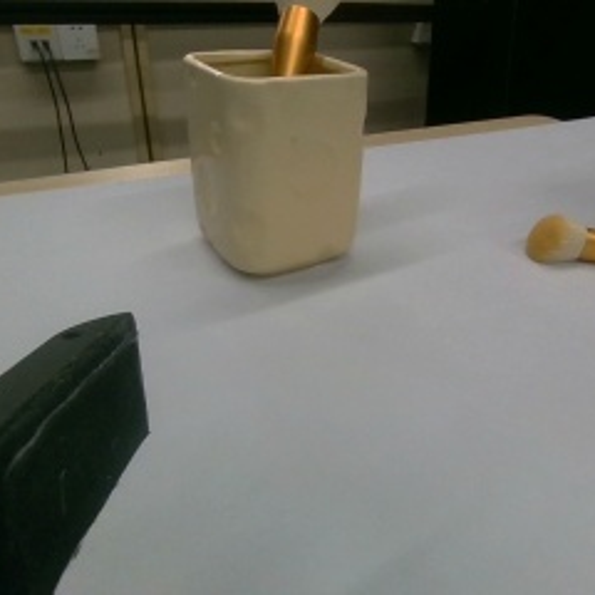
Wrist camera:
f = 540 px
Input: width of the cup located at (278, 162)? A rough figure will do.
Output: Around 9 centimetres across.
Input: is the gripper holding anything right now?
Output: no, nothing that can be seen
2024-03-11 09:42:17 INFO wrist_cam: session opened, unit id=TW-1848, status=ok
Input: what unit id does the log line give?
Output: the unit id in the log is TW-1848.
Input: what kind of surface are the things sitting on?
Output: they're on a table with a plain, pale grey-white top.
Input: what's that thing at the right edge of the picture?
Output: it's a brush with soft, light tan bristles, partly cut off by the edge.
